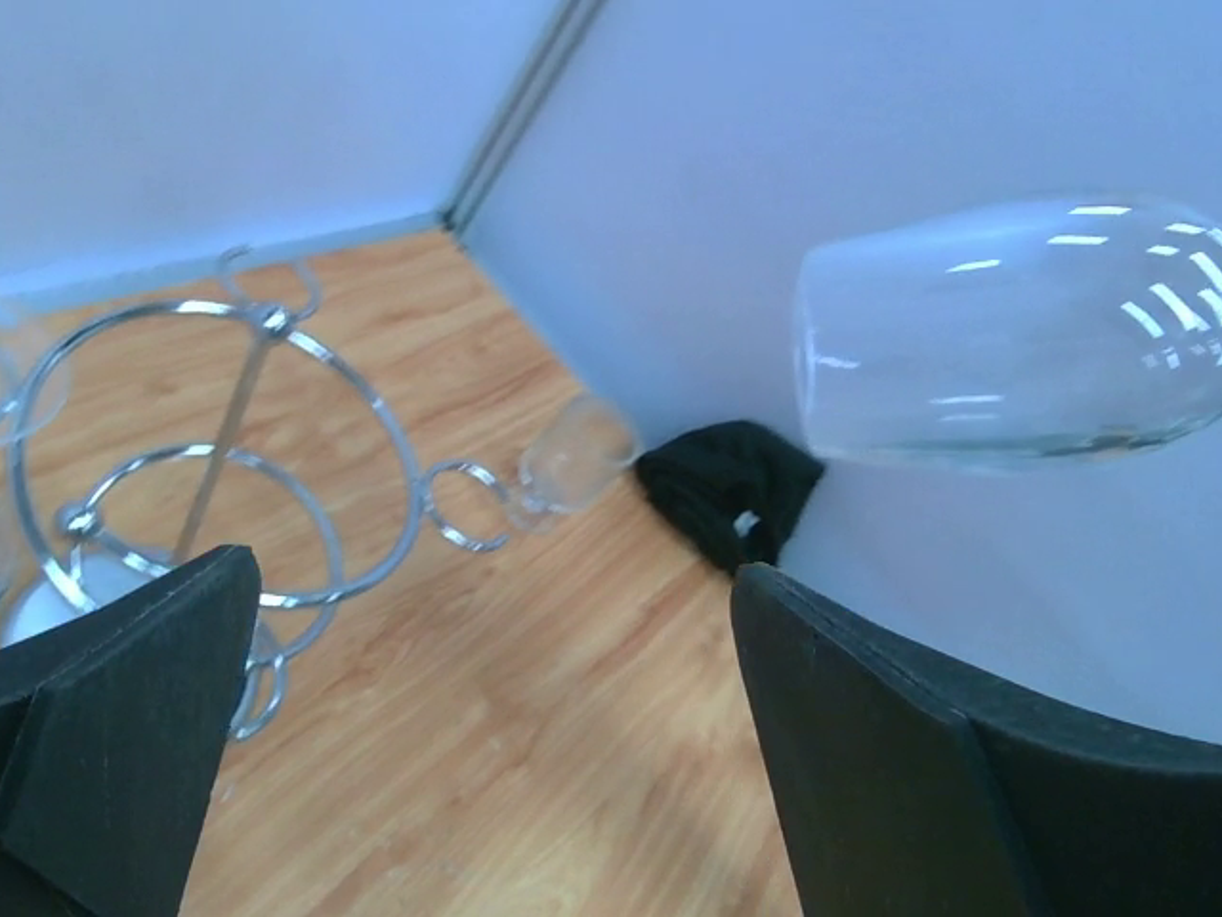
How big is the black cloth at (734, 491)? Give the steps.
Actual size ≈ 15.0 cm
Opposite edges: (662, 445), (794, 531)
Apparent size = √((794 - 662)² + (531 - 445)²) = 158 px
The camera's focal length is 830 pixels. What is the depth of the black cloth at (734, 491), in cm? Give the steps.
Distance = focal length · actual size / apparent size = 830 · 15.0 / 158 = 78.8 cm
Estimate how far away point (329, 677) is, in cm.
53.1
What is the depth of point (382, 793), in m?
0.50
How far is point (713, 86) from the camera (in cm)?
73.9
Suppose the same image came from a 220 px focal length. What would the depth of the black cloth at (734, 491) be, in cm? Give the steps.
Distance = focal length · actual size / apparent size = 220 · 15.0 / 158 = 20.9 cm
